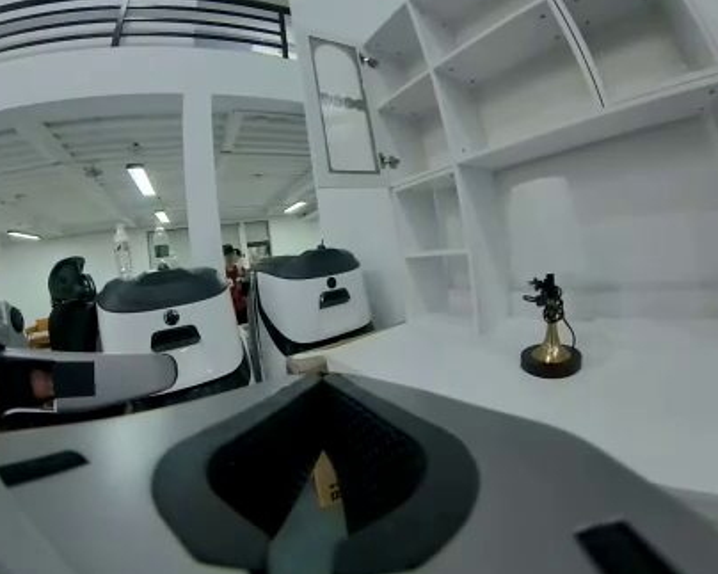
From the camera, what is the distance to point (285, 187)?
11.791 ft

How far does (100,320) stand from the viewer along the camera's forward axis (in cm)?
70.2

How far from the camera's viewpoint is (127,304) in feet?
2.30

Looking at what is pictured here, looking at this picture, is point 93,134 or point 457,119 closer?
point 457,119

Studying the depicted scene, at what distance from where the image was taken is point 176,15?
51.28 inches

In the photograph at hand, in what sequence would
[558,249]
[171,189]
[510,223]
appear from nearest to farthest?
1. [558,249]
2. [510,223]
3. [171,189]

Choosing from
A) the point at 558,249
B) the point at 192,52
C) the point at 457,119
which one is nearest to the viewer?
the point at 558,249

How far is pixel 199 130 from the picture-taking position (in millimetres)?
1456

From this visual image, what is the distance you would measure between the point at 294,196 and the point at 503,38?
3498 mm

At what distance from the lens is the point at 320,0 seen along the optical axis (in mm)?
1320

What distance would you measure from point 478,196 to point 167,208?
4523 millimetres

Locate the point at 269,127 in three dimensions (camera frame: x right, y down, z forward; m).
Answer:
(-0.943, -1.711, 2.440)

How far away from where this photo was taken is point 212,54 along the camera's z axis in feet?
4.61

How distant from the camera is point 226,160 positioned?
294.0cm

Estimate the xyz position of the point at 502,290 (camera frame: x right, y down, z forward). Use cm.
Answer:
(48.1, 2.1, 86.6)

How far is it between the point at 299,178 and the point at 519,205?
3.54m

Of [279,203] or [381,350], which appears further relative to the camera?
[279,203]

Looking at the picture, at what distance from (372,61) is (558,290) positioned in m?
1.05

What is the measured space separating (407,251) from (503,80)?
69.9 cm

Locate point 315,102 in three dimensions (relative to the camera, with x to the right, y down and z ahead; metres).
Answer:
(-0.133, -0.612, 0.751)

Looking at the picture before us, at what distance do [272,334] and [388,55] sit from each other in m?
1.39

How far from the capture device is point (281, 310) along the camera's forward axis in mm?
1196

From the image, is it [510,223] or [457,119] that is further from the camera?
[510,223]
